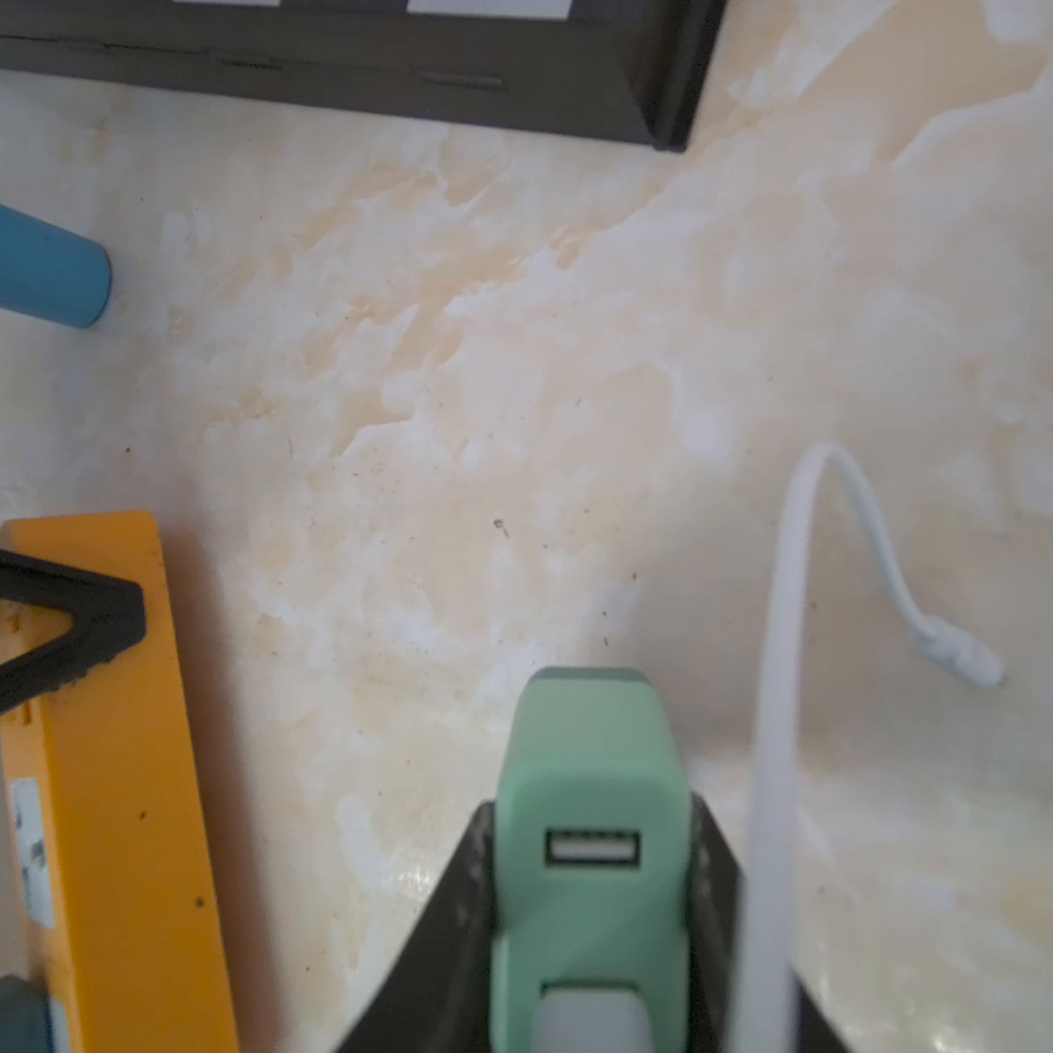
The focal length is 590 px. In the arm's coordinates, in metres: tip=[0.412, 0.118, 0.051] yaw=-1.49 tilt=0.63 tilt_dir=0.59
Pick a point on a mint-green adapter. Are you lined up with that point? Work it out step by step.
Mint-green adapter: at (588, 747)
Spot straight below the gripper: (588, 841)
Error right in the picture: about 0.006 m
Error up in the picture: about 0.019 m
Picture right, in the arm's axes = (cos(yaw), sin(yaw)) = (cos(-1.49), sin(-1.49)) = (0.081, -0.997)
Picture up, in the arm's axes = (-sin(yaw), cos(yaw)) = (0.997, 0.081)
Move = error right * picture right + error up * picture up = 0.006 * (0.081, -0.997) + 0.019 * (0.997, 0.081) = (0.019, -0.004) m
Goal = tip + move = (0.412, 0.118) + (0.019, -0.004) = (0.431, 0.114) m
Length of the move = sqrt(0.019^2 + (-0.004)^2) = 0.019 m
Lined up (within 0.02 m)? 0.019 < 0.02, so yes
